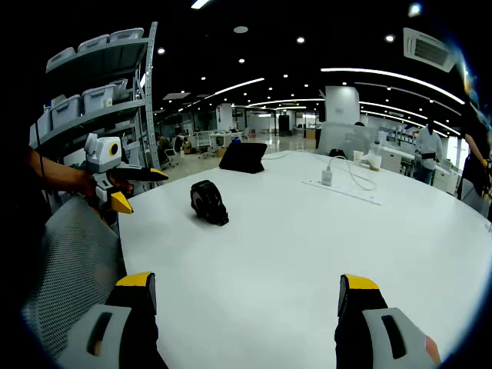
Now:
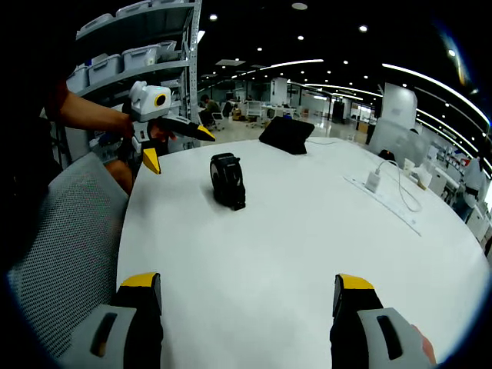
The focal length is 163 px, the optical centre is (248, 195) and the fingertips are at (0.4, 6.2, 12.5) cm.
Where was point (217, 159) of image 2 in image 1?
[198, 186]
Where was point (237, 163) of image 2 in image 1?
[215, 186]
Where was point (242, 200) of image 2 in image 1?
[225, 216]
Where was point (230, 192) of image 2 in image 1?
[213, 212]
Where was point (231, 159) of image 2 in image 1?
[209, 184]
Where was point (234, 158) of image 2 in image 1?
[211, 183]
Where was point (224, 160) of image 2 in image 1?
[204, 186]
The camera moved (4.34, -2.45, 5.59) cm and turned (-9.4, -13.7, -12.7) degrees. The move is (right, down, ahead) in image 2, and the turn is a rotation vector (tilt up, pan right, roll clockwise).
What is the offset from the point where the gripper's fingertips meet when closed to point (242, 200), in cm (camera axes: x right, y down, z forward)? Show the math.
Match in image 1: (225, 216)
Lens distortion: small
Without the rotation = (225, 216) rotated by (9.4, 13.7, 12.7) degrees = (263, 188)
Shift in x = 263 - 242 = 21 px
Pixels from centre = 263 - 248 = 15 px
Depth = (focal length * move right - pixels from centre * move ahead) / shift = (163 * 4.34 - 15 * 5.59) / 21 = (707.42 - 83.85) / 21 = 623.57 / 21 = 29.7 cm
Right of the camera = (x - centre x) * depth / focal length = (242 - 248) * 29.7 / 163 = -1.1 cm
Down from the camera = (y - centre y) * depth / focal length = (200 - 195) * 29.7 / 163 = 0.9 cm
Offset = (right, down, depth) - fingertips = (-1.1, 0.9, 29.7) - (0.4, 6.2, 12.5) = (-1.5, -5.3, 17.2) cm
Would the fingertips close on that exact spot? no
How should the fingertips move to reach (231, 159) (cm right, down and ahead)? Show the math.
Match in image 1: (209, 184)
Lens distortion: small
Without the rotation = (209, 184) rotated by (9.4, 13.7, 12.7) degrees = (254, 153)
Shift in x = 254 - 231 = 23 px
Pixels from centre = 254 - 248 = 6 px
Depth = (focal length * move right - pixels from centre * move ahead) / shift = (163 * 4.34 - 6 * 5.59) / 23 = (707.42 - 33.54) / 23 = 673.88 / 23 = 29.3 cm
Right of the camera ~ -3.0 cm
Down from the camera ~ -6.7 cm
Offset = (right, down, depth) - fingertips = (-3.0, -6.7, 29.3) - (0.4, 6.2, 12.5) = (-3.4, -12.9, 16.8) cm
Would the fingertips close on that exact spot? no
